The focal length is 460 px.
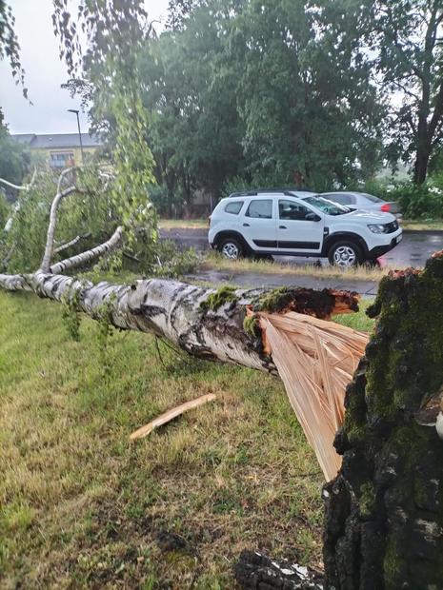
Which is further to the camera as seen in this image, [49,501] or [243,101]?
[243,101]

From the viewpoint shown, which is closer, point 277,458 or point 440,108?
point 277,458

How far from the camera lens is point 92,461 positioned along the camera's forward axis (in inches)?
106

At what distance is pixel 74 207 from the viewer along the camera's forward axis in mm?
7867

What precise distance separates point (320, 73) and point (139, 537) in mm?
19816

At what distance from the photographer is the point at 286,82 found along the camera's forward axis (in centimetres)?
1856

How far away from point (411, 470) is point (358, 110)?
70.1 feet

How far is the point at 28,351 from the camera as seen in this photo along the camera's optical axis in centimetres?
486

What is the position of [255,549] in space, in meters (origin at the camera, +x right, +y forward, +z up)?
(0.15, 1.98, -1.10)

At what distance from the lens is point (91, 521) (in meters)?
2.19

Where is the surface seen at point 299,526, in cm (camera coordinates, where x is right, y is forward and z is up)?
(36, 212, -107)

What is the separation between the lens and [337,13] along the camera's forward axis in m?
17.9

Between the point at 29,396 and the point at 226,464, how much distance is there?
1.91 meters

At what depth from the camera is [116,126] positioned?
3547mm

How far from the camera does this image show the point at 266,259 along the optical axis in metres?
10.9

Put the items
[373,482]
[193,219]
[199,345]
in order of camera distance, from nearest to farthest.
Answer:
1. [373,482]
2. [199,345]
3. [193,219]

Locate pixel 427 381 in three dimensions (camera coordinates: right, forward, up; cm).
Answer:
(49, 109, -21)

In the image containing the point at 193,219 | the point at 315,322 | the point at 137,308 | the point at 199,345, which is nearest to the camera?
the point at 315,322

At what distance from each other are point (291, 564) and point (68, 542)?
3.32 ft

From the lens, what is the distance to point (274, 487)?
2375 mm

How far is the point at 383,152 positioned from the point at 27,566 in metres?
22.4

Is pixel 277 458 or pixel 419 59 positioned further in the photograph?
pixel 419 59

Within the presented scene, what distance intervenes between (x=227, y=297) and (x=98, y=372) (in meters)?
2.23
